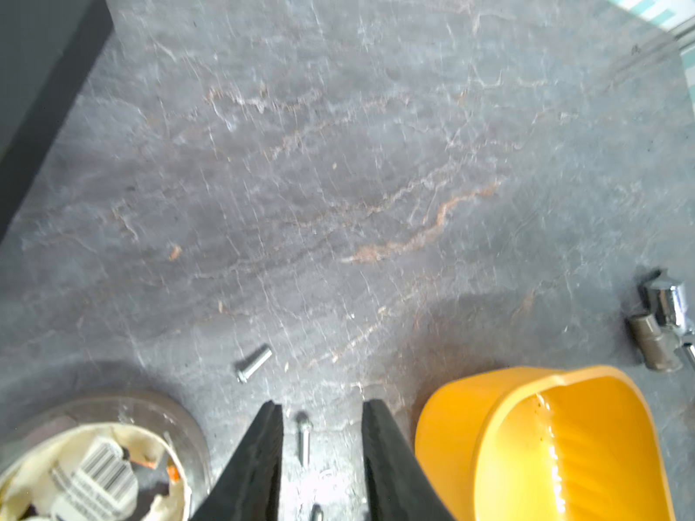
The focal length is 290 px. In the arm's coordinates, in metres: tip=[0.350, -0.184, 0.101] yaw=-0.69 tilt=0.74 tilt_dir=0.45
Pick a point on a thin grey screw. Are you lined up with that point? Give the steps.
Thin grey screw: pixel (266, 353)
Spot straight below the gripper: (264, 372)
Error right in the picture ≈ 0.000 m
Error up in the picture ≈ 0.011 m
Picture right, in the arm's axes = (cos(yaw), sin(yaw)) = (cos(-0.69), sin(-0.69)) = (0.771, -0.637)
Picture up, in the arm's axes = (-sin(yaw), cos(yaw)) = (0.637, 0.771)
Move = error right · picture right + error up · picture up = 0.000 · (0.771, -0.637) + 0.011 · (0.637, 0.771) = (0.007, 0.008) m
New position = tip + move = (0.350, -0.184) + (0.007, 0.008) = (0.357, -0.176) m
Distance to move = √(0.007² + 0.008²) = 0.011 m
Lined up (within 0.02 m)? 0.011 < 0.02, so yes
